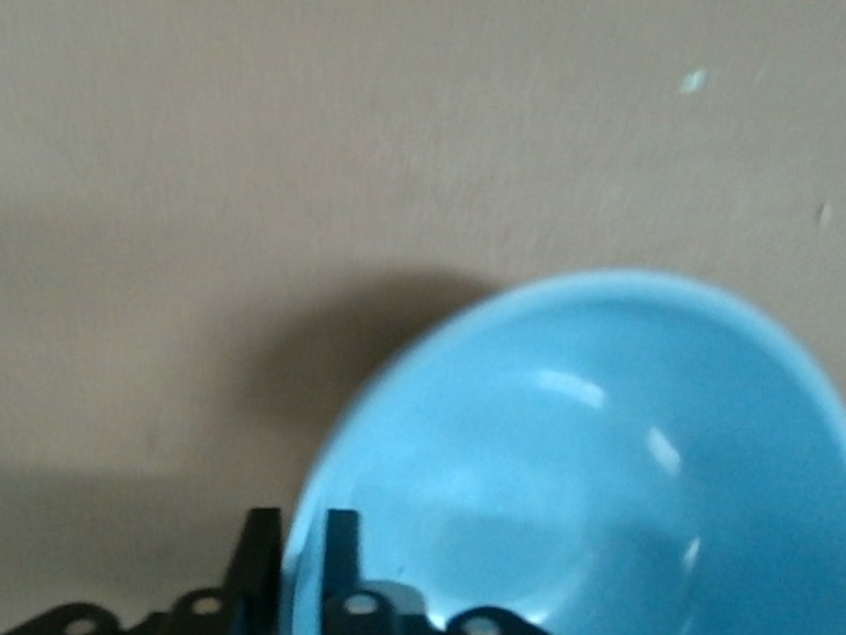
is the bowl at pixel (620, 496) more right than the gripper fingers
Yes
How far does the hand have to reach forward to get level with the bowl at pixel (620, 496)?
~0.028 meters
